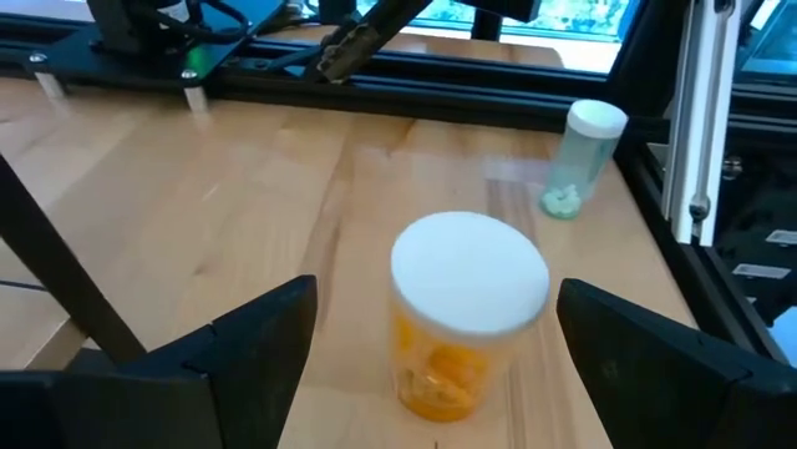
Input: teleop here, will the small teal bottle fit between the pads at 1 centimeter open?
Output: no
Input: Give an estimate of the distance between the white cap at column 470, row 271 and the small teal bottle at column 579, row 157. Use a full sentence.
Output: A straight line from the white cap to the small teal bottle would be 12.5 centimeters long.
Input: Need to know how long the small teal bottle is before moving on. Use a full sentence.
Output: The longest measurement of the small teal bottle is around 6.6 centimeters.
